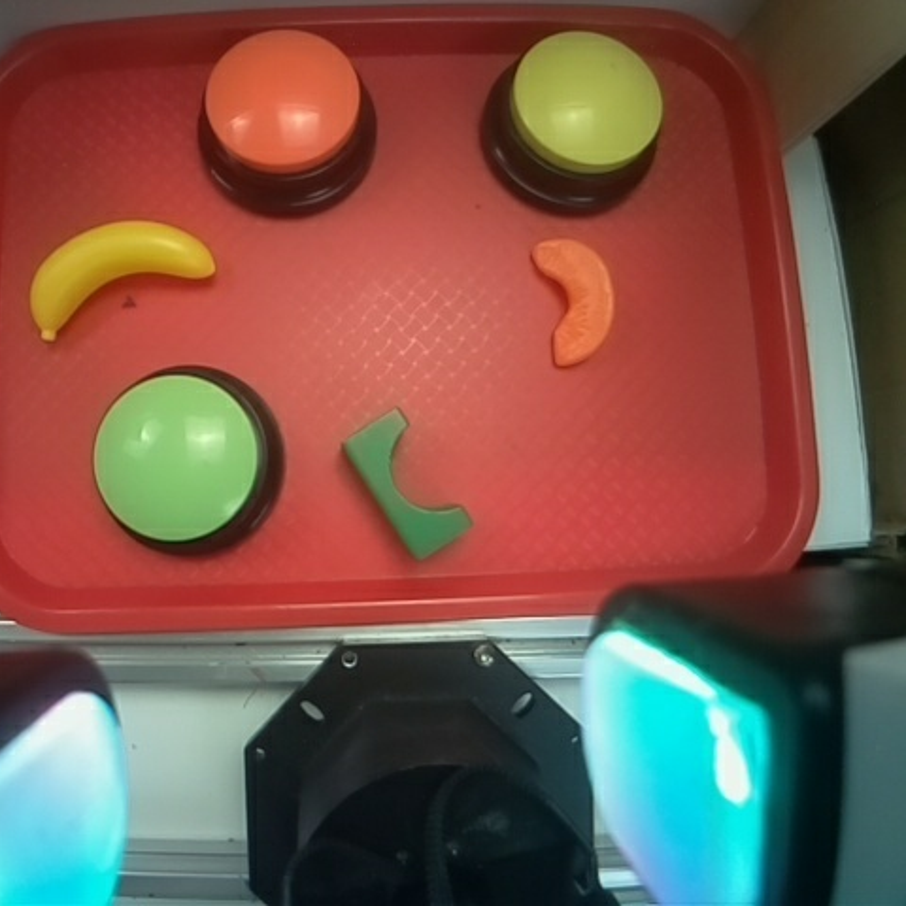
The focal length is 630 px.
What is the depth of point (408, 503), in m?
0.271
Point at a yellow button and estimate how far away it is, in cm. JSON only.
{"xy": [584, 106], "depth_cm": 27.4}
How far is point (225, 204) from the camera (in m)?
0.298
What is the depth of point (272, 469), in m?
0.271
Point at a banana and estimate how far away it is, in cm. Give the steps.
Location: (114, 267)
Edges: (30, 301), (193, 236)
Size in the image = sqrt((193 - 30)**2 + (301 - 236)**2) = 175 px
Actual size ~ 7.9 cm
Distance from the camera = focal length * actual size / size in the image = 630 * 7.9 / 175 = 28.4 cm
